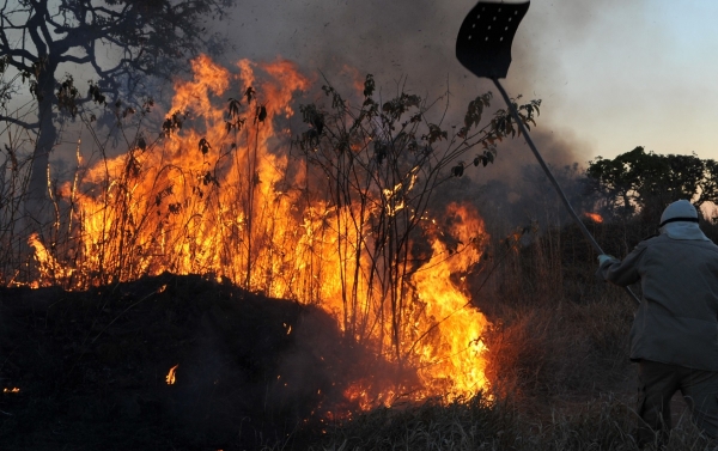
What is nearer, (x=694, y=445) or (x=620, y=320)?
(x=694, y=445)

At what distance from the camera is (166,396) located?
4.60 m

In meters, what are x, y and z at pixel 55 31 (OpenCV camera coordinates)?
(-7.02, -4.49, 15.92)

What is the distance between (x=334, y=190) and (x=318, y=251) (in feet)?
2.54

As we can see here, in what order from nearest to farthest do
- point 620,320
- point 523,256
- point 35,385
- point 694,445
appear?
point 694,445 < point 35,385 < point 620,320 < point 523,256

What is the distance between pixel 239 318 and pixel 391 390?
1.32m

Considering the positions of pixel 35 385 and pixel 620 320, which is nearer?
pixel 35 385

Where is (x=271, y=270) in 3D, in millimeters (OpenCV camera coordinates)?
(-838, 433, 6559)

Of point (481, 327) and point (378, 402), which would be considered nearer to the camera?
point (378, 402)

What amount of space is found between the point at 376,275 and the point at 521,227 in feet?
4.84

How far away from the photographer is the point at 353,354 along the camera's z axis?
5.68 metres

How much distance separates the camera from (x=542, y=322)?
23.7 feet

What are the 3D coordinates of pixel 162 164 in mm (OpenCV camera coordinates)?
(-1971, -611, 6891)

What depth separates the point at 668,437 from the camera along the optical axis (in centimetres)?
396

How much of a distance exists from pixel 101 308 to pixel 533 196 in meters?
24.8

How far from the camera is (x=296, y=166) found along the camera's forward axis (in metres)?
7.13

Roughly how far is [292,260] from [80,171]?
7.56 ft

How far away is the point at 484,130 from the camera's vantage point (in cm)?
612

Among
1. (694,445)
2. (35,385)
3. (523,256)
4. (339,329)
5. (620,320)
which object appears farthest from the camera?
(523,256)

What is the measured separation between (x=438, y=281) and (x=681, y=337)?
290 cm

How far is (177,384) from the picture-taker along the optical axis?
186 inches

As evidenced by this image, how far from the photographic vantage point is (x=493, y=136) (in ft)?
19.5

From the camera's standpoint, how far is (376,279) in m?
6.59
